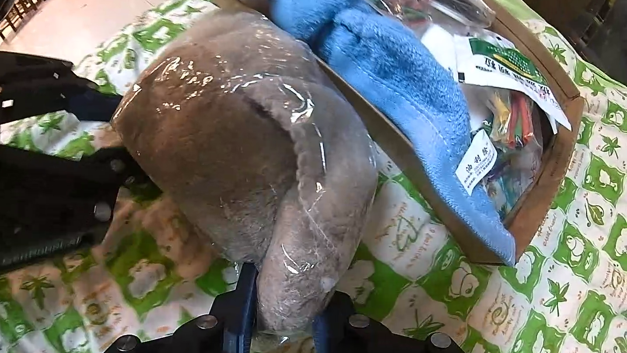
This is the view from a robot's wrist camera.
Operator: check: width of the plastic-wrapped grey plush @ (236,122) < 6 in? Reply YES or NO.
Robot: YES
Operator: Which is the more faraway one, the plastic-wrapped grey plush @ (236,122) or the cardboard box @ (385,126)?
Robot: the cardboard box
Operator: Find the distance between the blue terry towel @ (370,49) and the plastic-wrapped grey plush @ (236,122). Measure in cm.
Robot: 7 cm
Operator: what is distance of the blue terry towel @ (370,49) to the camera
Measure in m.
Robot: 0.10 m
